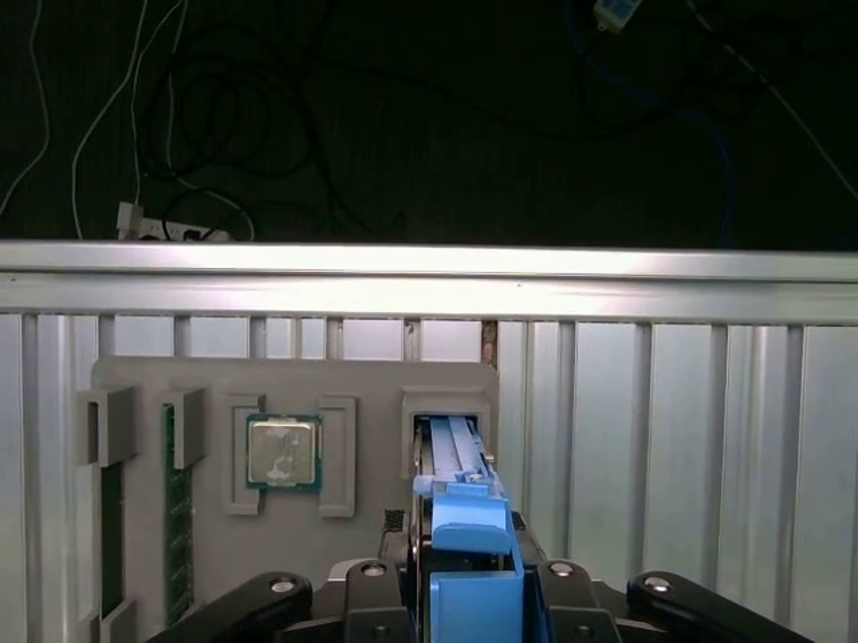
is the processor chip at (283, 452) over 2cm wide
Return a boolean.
True
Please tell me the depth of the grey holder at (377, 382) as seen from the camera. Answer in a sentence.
It's about 27cm away.
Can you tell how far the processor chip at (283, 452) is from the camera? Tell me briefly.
26cm or so.
